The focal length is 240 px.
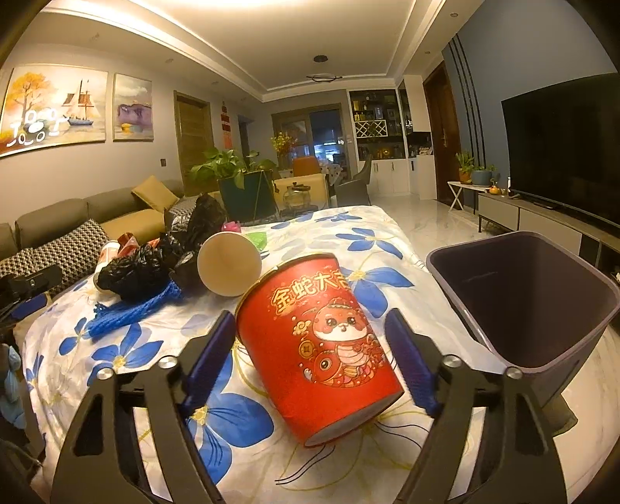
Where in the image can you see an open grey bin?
[581,271]

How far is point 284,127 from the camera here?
185.40 inches

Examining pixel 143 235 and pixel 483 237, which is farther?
pixel 483 237

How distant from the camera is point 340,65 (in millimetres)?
3299

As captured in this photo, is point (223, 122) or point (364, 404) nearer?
point (364, 404)

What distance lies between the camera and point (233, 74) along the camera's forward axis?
118.96 inches

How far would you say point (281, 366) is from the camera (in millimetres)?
100

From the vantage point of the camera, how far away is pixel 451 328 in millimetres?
147

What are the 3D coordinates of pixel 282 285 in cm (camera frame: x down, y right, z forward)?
(1.5, -1.3, 11.8)

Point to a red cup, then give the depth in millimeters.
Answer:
(318, 344), 97 millimeters

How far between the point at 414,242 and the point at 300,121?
3962mm

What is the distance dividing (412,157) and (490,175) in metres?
2.477

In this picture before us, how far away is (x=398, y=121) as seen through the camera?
412.7cm

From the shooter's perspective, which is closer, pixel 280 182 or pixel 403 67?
pixel 280 182

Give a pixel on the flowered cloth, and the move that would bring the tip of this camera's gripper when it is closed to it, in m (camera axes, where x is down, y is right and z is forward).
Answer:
[371,244], offset (-0.051, 0.085, 0.185)

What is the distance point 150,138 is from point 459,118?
389.9 centimetres

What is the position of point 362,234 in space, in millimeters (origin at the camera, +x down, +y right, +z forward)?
(-30, 81, 347)

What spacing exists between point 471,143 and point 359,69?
263.6 centimetres

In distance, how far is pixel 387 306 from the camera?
183 millimetres

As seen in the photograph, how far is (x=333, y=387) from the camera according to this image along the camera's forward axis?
0.279ft
